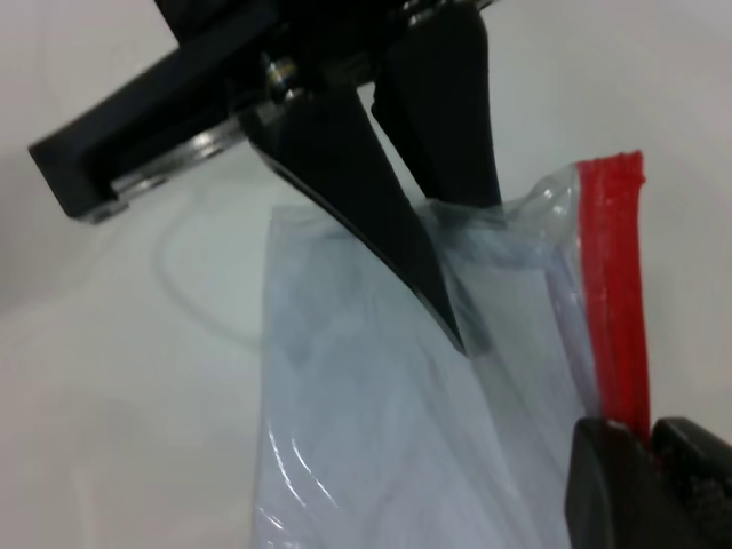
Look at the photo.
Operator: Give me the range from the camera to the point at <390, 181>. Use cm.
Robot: 16.8 cm
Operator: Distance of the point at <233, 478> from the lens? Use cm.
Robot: 33.2 cm
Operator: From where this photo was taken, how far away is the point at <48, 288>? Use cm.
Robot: 40.6 cm
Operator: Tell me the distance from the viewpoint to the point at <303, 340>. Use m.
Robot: 0.351 m
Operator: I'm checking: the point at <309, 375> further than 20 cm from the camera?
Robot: yes
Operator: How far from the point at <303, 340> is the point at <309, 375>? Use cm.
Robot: 1.9 cm
